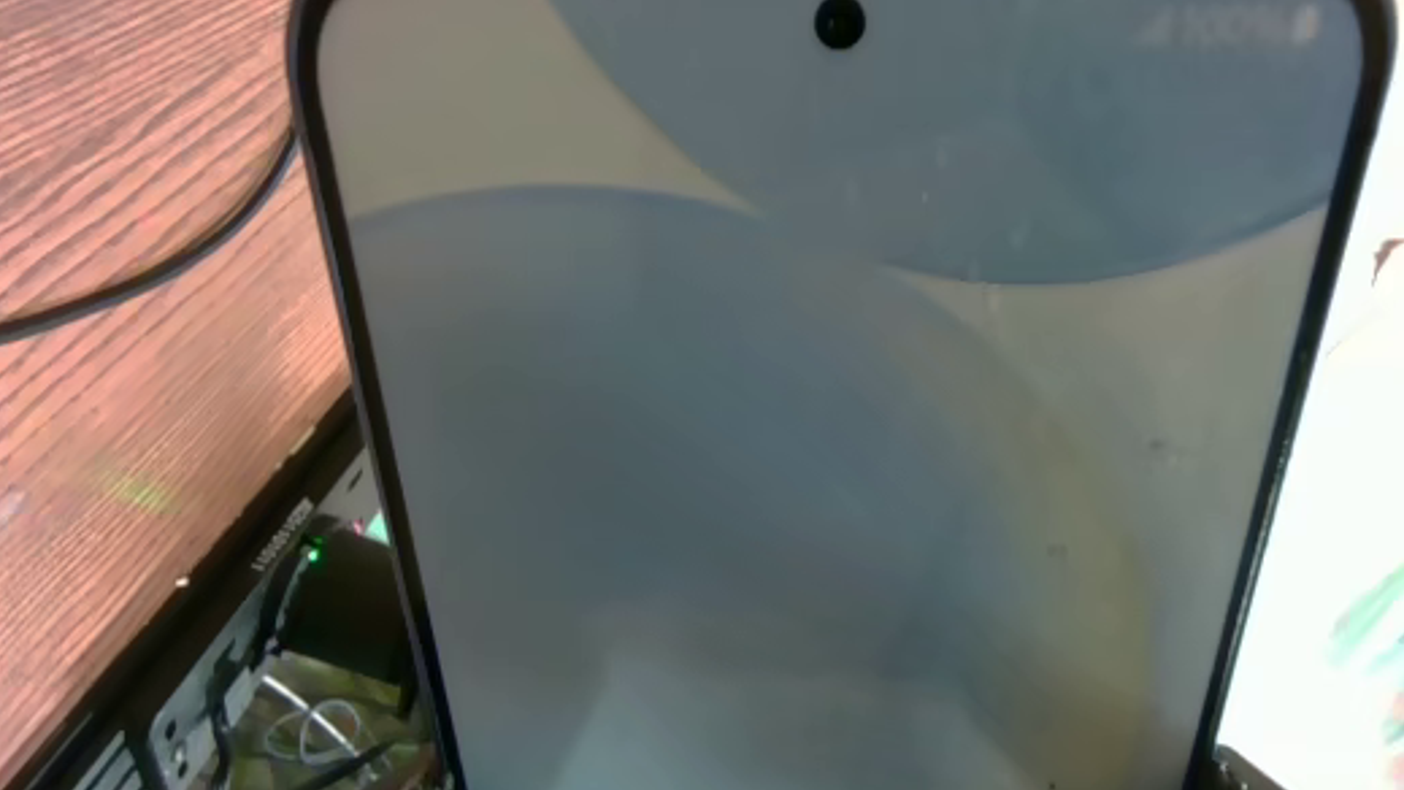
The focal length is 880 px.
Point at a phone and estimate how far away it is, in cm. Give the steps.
Position in the image: (837, 277)
Endpoints: (380, 481), (1272, 481)
Size in pixels = 1272 - 380 = 892 px
True size ≈ 7.5 cm
Depth = focal length * true size / size in pixels = 880 * 7.5 / 892 = 7.4 cm
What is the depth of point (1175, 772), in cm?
8.6
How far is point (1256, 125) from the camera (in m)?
0.06
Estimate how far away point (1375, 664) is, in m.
1.20
